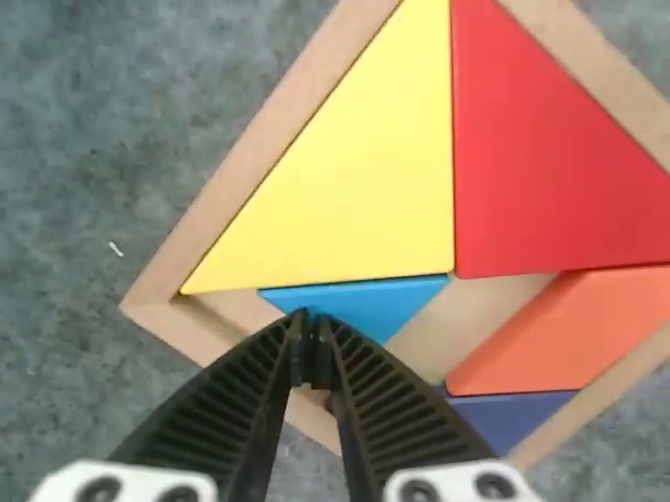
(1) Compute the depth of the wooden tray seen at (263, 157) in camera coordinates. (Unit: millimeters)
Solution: 112 millimeters.
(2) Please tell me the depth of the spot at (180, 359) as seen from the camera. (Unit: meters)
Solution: 0.139 meters.
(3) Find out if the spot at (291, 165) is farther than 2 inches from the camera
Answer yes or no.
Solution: Yes.
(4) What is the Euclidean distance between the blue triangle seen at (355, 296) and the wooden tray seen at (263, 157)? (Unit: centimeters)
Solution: 4.4 centimeters.
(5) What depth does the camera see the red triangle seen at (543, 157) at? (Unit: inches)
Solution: 4.4 inches.
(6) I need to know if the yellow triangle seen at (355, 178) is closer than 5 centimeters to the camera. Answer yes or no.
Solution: No.
